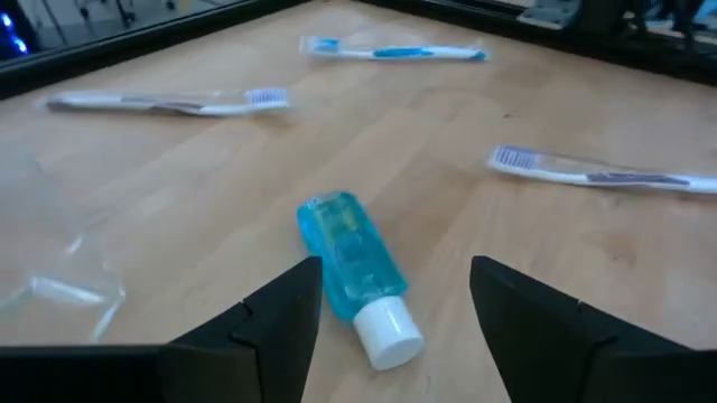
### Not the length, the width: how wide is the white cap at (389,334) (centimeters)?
Probably around 2.1 cm.

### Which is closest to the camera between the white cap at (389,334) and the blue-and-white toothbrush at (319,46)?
The white cap is in front.

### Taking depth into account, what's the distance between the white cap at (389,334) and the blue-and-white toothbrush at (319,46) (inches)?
Somewhere around 12.3 in.

